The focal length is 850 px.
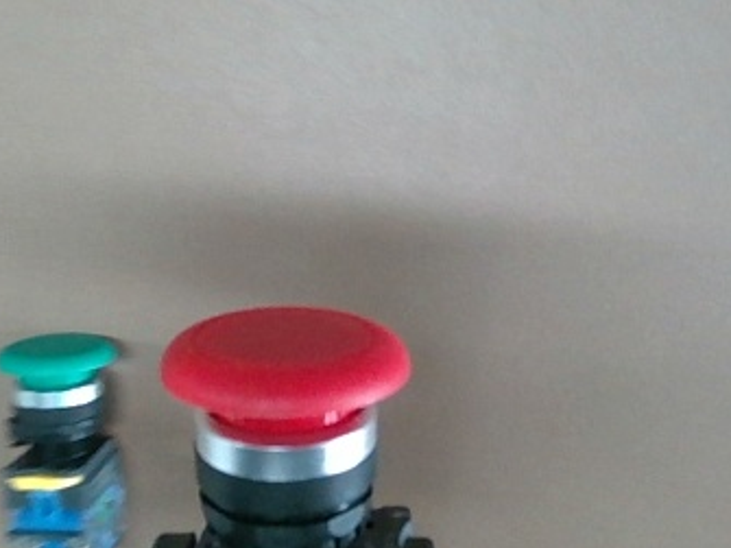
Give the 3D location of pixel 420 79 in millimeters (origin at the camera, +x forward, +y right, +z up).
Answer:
(286, 18, 66)

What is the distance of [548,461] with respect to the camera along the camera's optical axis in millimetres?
308

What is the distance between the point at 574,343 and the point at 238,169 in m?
0.13

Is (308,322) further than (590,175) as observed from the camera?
No

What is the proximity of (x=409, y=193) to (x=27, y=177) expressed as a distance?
0.439 ft

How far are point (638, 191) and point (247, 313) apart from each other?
18.5 cm

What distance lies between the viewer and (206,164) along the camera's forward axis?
0.959 ft

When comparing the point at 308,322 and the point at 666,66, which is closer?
the point at 308,322

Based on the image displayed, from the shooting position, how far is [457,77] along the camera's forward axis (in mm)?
286

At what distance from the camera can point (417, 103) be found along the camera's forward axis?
28.8 centimetres

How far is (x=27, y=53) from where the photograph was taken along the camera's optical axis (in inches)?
11.29

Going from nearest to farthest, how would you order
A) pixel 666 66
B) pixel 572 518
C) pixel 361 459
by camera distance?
pixel 361 459
pixel 666 66
pixel 572 518

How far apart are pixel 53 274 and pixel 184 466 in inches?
3.33

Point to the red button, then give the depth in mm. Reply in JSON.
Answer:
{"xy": [284, 407], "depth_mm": 122}

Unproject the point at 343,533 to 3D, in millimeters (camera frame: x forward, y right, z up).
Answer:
(132, -3, -41)

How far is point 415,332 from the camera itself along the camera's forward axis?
0.988ft

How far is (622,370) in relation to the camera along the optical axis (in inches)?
11.89

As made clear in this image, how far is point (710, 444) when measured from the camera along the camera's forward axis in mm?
306
